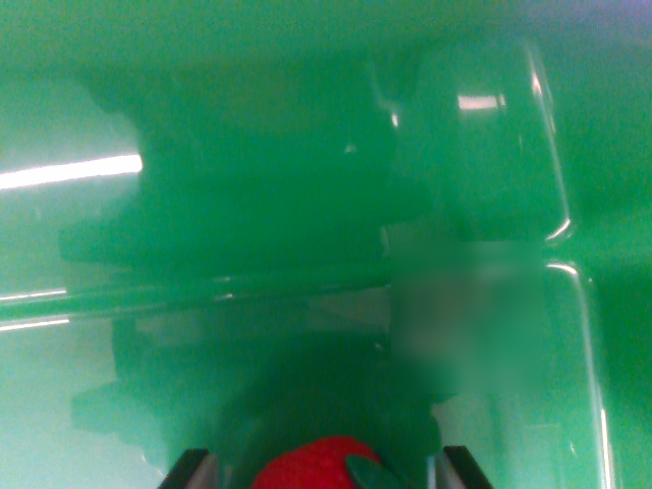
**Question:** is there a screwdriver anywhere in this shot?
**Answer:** No, no screwdriver visible.

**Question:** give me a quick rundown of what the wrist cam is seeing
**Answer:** The view is mostly a shiny green plastic surface with molded ridges, bright light reflections and dark shadowy reflections. At the bottom edge there's a red, rounded object with a green leaf-like piece, with dark gripper tips on either side. A patch right of center looks blurred out.

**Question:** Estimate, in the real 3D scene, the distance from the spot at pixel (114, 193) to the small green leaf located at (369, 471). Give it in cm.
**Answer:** 8.4

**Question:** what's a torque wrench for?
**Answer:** It tightens a bolt or nut to a specific set torque.

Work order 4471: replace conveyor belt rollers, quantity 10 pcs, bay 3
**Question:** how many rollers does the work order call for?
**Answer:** It calls for 10 rollers.

